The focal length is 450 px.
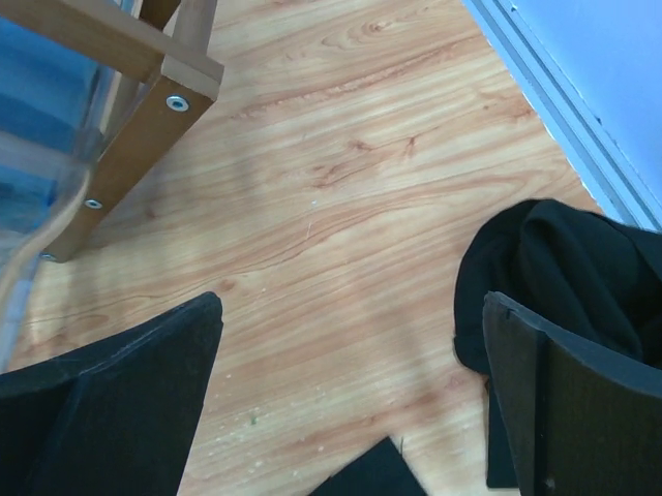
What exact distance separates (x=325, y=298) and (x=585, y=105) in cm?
28.1

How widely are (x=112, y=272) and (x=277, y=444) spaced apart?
164 millimetres

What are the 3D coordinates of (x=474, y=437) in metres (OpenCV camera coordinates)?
(0.083, 0.110, 0.251)

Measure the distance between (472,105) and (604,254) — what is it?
0.594 ft

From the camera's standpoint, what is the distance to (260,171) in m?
0.339

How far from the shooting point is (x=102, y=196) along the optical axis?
0.764 ft

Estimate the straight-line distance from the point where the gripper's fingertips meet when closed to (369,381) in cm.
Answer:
13.8

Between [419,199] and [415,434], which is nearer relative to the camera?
[415,434]

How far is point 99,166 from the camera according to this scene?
0.207 m

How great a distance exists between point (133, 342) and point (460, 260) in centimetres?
23.4

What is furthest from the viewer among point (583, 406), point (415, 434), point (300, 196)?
point (300, 196)

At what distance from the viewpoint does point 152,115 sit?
0.562 feet

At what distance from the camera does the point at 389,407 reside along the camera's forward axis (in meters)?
0.264

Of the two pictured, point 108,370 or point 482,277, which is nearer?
point 108,370

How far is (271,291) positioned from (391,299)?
80 millimetres

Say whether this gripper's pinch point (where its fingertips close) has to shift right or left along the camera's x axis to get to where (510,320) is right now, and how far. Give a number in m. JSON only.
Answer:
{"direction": "right", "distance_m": 0.042}

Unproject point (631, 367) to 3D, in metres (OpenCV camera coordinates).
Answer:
(0.057, 0.023, 0.080)

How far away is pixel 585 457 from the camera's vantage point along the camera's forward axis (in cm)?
7.6

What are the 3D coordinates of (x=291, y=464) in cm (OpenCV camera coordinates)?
(-2.2, 12.4, 25.8)

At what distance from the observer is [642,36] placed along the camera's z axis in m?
0.296

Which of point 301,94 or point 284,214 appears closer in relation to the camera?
point 284,214

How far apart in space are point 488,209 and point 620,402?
256mm

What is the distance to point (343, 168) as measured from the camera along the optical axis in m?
0.332

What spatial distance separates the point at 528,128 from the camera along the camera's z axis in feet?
1.080

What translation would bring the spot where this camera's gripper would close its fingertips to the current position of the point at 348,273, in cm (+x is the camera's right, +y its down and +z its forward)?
(0.5, -0.2, 15.1)

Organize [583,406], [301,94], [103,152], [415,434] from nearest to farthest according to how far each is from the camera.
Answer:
1. [583,406]
2. [103,152]
3. [415,434]
4. [301,94]

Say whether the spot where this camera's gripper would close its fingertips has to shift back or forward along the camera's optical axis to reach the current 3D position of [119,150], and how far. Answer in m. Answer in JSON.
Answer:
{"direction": "forward", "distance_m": 0.045}
